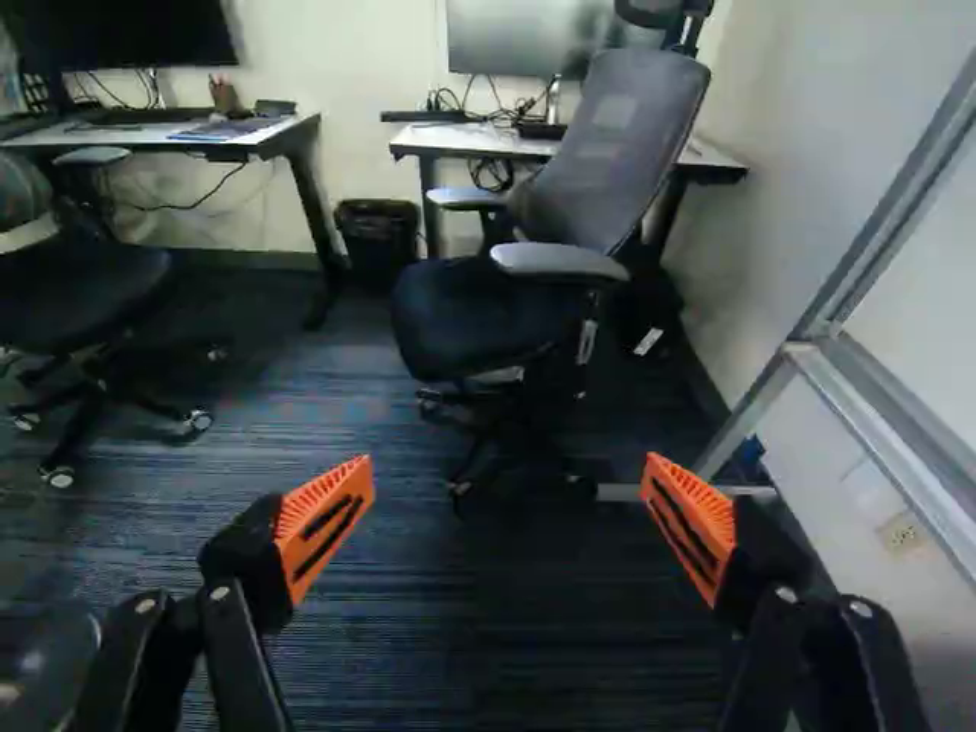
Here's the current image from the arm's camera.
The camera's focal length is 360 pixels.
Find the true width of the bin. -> 0.33 metres.
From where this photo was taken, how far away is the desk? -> 1.21 metres.
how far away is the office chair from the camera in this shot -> 0.81 metres.
